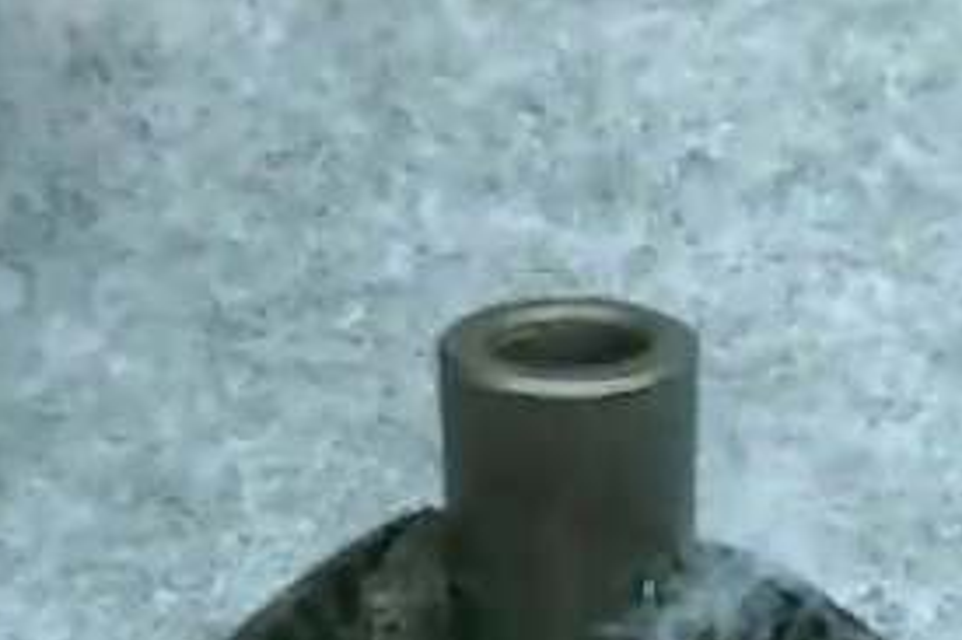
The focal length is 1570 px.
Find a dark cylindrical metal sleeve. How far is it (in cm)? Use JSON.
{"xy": [571, 396], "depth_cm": 10.3}
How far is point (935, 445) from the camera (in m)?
0.156
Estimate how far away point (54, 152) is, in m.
0.157
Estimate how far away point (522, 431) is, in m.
0.104
